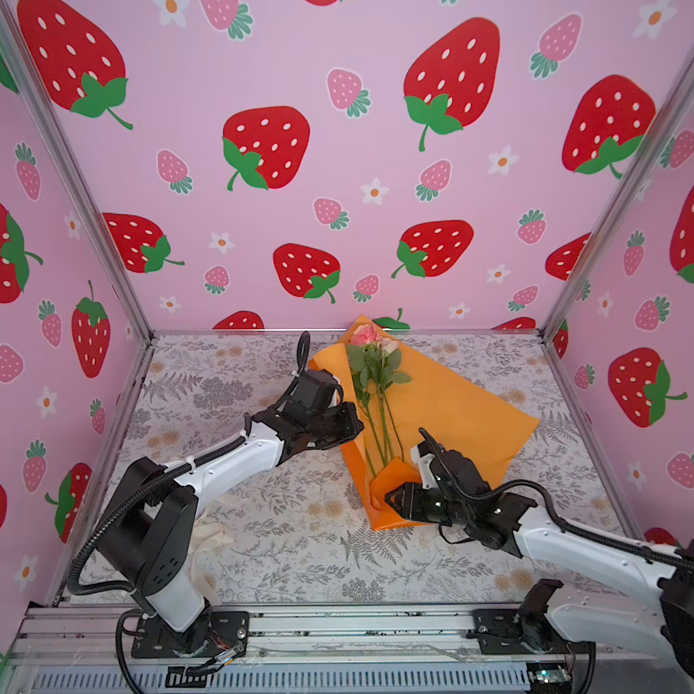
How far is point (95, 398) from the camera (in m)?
1.01
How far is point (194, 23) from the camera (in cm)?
73.0
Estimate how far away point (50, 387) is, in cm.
84.1
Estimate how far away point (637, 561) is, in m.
0.47
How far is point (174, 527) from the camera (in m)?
0.45
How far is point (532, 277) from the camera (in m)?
1.13
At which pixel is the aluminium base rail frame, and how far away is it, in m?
(58, 649), 0.745 m
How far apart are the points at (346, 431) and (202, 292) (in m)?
0.64
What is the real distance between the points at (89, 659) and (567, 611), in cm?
78.0
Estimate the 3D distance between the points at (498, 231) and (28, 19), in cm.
102.2
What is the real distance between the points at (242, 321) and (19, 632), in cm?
85.1
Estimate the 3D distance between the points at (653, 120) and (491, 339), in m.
0.59
